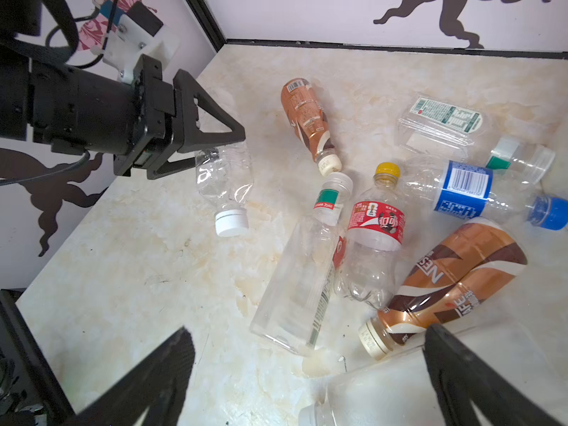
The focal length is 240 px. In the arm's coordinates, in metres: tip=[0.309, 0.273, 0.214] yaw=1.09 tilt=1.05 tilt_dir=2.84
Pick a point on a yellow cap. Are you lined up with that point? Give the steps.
Yellow cap: pixel (387, 167)
Spot straight below the gripper: (360, 351)
Error right in the picture ≈ 0.060 m
Error up in the picture ≈ 0.181 m
Picture right, in the arm's axes = (cos(yaw), sin(yaw)) = (cos(1.09), sin(1.09)) = (0.462, 0.887)
Picture up, in the arm's axes = (-sin(yaw), cos(yaw)) = (-0.887, 0.462)
Move = error right × picture right + error up × picture up = 0.060 × (0.462, 0.887) + 0.181 × (-0.887, 0.462) = (-0.133, 0.137) m
Goal = tip + move = (0.309, 0.273) + (-0.133, 0.137) = (0.176, 0.410) m
Length of the move = √((-0.133)² + 0.137²) = 0.191 m
Lined up (within 0.02 m)? 0.191 ≥ 0.02, so no
